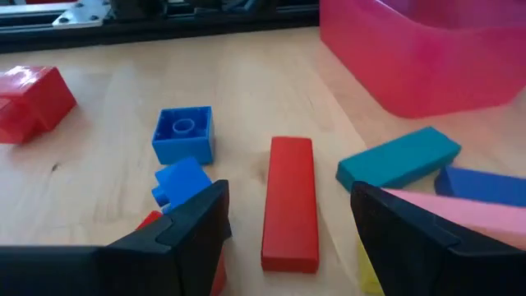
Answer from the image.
[request] From the middle of the image, which direction, right or left, should a sideways sweep go so that it reaches the border having never met the blue cube at (182, 136)?
a. right
b. left
[reply] a
[request] Which direction, left or right, should a viewer glance to move from the blue cube at (182, 136) over to the long red bar in this picture?
a. right
b. left
[reply] a
[request] In a NumPy image array indexed as img[row, col] with row 0 at the top, is the row index of the long red bar smaller than that of the blue cube at (182, 136)?
a. no
b. yes
[reply] a
